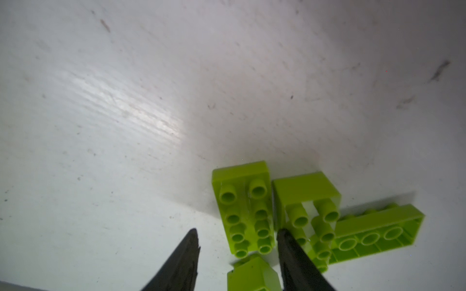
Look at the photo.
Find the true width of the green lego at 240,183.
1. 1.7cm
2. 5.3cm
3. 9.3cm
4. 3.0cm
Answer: 4
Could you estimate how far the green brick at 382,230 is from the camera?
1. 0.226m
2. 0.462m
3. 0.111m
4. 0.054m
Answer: 3
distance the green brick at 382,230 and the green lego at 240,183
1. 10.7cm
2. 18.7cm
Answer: 1
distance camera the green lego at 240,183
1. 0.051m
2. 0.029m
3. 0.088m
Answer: 3
